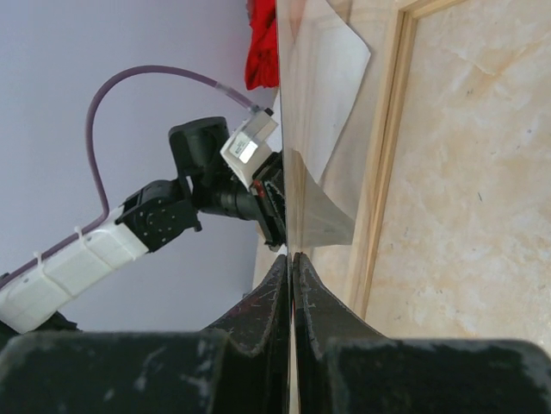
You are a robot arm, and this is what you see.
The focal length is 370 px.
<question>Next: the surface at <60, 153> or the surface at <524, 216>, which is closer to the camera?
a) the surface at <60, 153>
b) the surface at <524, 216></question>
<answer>b</answer>
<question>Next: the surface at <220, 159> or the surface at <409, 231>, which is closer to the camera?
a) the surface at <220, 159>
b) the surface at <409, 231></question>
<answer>b</answer>
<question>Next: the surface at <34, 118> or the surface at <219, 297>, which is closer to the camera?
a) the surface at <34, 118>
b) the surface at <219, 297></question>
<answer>a</answer>
